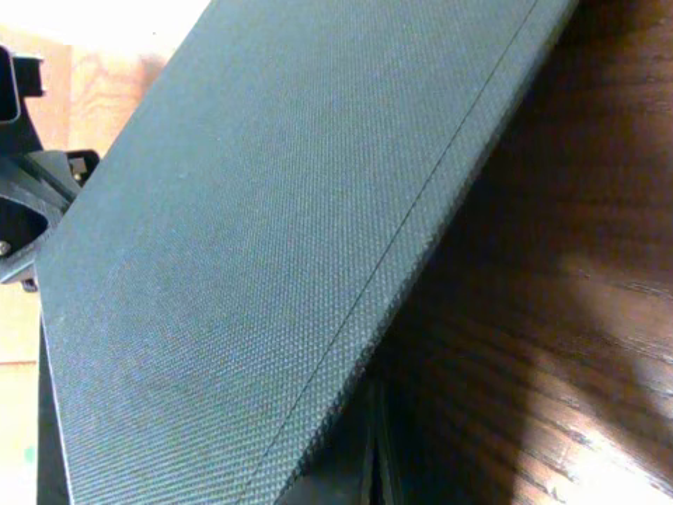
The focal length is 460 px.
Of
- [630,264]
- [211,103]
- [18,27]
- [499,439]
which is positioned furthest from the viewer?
[18,27]

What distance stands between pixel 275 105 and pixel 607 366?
0.11m

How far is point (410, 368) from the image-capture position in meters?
0.13

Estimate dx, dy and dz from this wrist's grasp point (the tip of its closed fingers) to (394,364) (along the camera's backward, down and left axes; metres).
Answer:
(-0.043, -0.001, -0.010)

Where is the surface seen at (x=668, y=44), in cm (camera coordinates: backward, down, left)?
(-7.7, -3.8, -6.0)

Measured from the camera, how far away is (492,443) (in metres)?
0.11

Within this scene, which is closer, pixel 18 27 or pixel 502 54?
pixel 502 54

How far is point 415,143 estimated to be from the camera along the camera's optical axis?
0.09 m

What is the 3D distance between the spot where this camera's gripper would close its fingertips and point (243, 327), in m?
0.04

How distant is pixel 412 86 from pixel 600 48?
0.04 metres

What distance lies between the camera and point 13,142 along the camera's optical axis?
0.27 m

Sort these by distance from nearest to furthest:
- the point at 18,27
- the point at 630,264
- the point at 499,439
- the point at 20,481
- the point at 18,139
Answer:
the point at 630,264
the point at 499,439
the point at 18,139
the point at 18,27
the point at 20,481

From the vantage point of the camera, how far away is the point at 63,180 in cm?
25.6

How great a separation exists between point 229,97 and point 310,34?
3.7 cm

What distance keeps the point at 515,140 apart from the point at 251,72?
92mm

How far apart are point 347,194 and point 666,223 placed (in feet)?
0.20

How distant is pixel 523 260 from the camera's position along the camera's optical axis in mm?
102

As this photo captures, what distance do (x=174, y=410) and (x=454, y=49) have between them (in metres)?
0.10

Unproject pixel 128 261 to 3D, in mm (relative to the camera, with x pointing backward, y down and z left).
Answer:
(-157, 3, 69)

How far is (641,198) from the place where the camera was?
0.08 metres

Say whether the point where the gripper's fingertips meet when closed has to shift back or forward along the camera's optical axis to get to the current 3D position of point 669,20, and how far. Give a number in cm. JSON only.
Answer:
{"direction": "back", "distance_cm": 1.8}

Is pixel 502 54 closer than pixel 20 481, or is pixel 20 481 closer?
pixel 502 54

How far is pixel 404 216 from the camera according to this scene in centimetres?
8.8

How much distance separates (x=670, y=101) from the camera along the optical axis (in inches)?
3.02

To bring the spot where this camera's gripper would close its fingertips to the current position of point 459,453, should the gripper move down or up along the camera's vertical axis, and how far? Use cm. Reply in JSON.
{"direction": "down", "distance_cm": 1.8}

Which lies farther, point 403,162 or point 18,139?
point 18,139

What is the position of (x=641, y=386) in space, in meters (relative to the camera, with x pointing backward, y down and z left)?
(-0.081, 0.025, -0.058)
